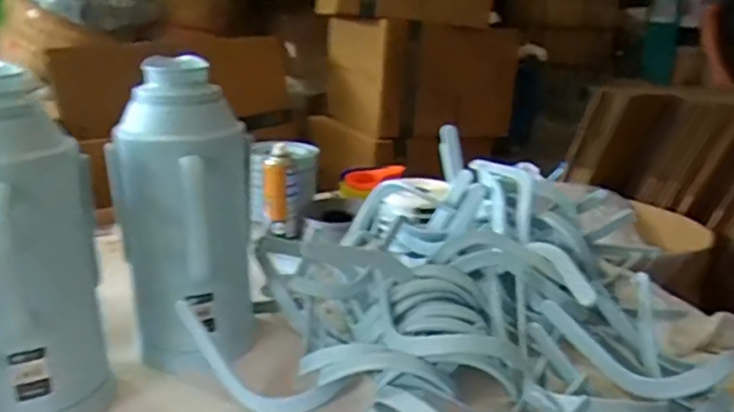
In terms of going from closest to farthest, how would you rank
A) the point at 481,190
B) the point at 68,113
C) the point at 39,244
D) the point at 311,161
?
the point at 39,244
the point at 481,190
the point at 311,161
the point at 68,113

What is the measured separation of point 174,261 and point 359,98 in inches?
78.06

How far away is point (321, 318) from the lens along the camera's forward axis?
83.7cm

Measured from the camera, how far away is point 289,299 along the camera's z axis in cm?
83.4

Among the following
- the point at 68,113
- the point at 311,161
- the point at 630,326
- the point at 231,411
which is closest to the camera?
the point at 231,411

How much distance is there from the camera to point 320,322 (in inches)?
32.86

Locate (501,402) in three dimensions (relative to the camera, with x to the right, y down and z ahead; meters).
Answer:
(0.156, 0.229, 0.719)

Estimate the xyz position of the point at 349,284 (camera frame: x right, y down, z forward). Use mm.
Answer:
(-25, 112, 879)

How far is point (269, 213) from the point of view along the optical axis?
1116mm

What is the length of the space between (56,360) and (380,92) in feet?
6.501

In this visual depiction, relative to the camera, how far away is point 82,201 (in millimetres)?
654

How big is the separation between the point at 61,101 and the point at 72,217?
5.644 ft

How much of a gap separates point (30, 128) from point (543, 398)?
577mm

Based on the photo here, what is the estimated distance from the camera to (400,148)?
252.9 centimetres

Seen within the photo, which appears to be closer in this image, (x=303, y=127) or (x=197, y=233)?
(x=197, y=233)

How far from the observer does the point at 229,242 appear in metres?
0.753

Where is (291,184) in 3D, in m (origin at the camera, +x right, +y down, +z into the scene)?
(-0.135, -0.039, 1.111)

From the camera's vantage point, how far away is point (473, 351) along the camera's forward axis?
2.147 feet

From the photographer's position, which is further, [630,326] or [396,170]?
[396,170]

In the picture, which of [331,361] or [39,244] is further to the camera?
[331,361]

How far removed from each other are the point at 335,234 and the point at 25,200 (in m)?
0.592

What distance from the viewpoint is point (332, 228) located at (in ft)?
3.640

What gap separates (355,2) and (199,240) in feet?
6.417
